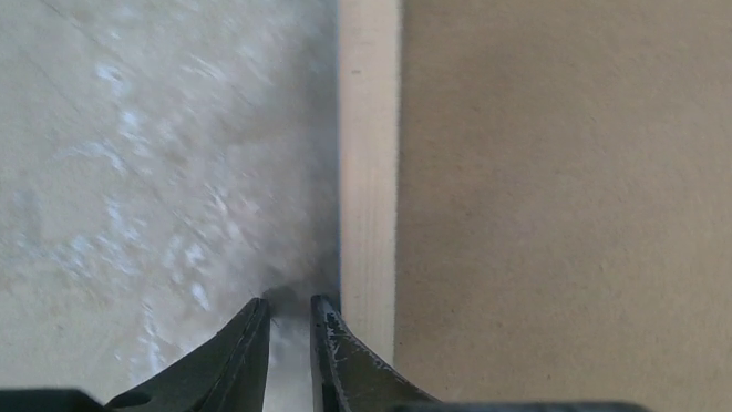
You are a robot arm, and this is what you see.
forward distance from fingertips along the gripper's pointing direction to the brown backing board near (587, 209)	1.6 cm
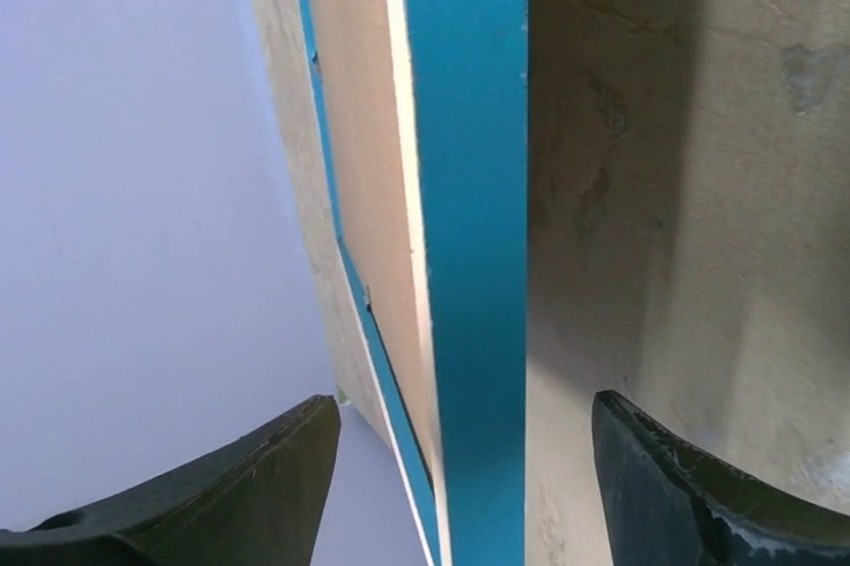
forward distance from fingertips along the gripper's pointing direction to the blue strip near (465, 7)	1.3 cm
